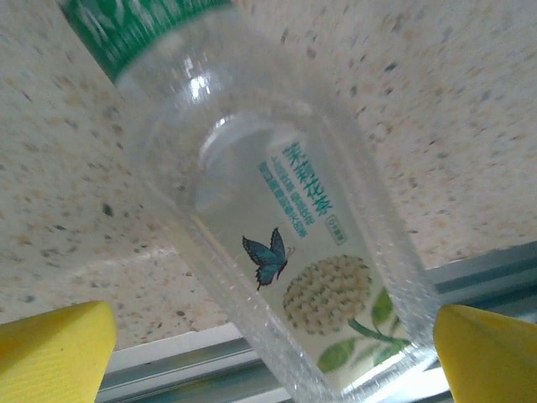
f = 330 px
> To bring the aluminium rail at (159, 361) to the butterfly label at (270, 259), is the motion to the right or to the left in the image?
right
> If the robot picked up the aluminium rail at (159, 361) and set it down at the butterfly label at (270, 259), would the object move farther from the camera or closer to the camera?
closer
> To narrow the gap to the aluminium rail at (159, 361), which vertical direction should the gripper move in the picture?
down
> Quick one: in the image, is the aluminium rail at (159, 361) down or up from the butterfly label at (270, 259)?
down
